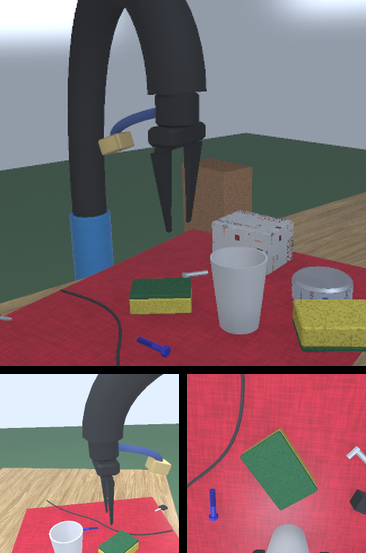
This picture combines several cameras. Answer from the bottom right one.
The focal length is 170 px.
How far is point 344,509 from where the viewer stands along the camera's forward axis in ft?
0.797

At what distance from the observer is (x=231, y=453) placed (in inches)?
9.13

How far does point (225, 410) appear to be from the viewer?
215mm

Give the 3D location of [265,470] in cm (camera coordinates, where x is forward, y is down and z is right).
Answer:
(20.3, 0.9, -1.3)

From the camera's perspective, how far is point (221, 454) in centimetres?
23.0

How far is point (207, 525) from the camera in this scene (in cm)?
27.5

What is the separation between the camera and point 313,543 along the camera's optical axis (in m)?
0.268

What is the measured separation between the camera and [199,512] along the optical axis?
26.9 cm

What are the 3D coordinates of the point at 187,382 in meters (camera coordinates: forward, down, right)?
(0.209, -0.095, -0.104)

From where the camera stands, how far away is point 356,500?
22.2 cm

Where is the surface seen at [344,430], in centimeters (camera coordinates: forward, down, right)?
(20.7, -4.1, 8.5)

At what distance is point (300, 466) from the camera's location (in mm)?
196
